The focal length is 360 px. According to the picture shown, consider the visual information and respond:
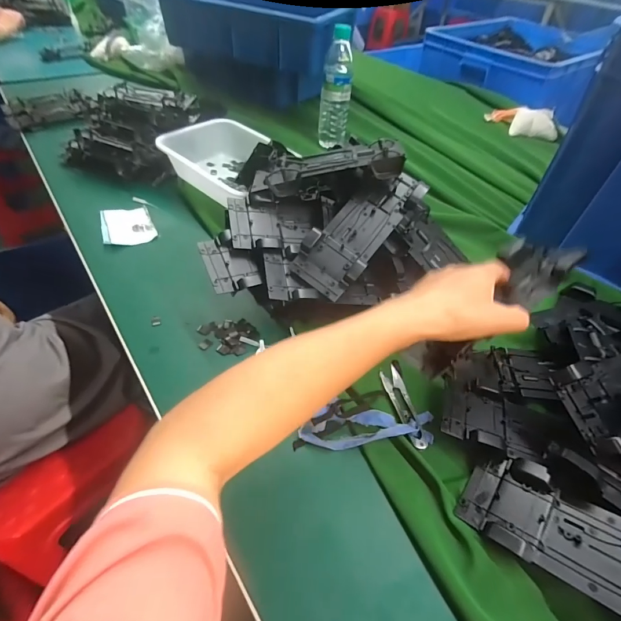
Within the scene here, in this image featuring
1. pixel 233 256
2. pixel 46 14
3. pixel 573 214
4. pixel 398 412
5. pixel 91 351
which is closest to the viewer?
pixel 398 412

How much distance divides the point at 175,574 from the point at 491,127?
114.8cm

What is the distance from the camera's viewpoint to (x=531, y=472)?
33.0cm

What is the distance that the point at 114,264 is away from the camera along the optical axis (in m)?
0.535

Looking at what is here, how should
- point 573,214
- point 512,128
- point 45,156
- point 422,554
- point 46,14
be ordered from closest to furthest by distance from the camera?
point 422,554 < point 573,214 < point 45,156 < point 512,128 < point 46,14

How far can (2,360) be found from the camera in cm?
53.0

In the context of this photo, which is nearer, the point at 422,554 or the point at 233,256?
the point at 422,554

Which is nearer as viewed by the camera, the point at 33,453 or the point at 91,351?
the point at 33,453

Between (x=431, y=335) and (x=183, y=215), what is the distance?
0.506 metres

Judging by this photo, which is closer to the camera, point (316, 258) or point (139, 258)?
point (316, 258)

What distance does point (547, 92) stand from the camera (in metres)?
1.089

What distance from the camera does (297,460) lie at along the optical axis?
0.358 metres

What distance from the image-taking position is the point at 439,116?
1004mm

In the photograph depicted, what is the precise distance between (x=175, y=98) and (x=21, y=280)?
1.014 metres

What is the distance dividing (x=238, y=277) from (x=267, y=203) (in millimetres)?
111

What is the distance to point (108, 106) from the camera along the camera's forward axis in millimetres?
712

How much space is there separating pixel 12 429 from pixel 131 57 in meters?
1.077

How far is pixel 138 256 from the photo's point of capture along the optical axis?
0.553 meters

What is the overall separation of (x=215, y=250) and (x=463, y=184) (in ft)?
1.936

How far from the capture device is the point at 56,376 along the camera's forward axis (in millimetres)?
568

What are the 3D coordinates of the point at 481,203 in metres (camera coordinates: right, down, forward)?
(0.342, -0.213, 0.711)

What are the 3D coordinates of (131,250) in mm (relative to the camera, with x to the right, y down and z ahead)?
(-281, -94, 561)

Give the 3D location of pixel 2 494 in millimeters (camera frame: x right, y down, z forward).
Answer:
(-486, 290, 561)
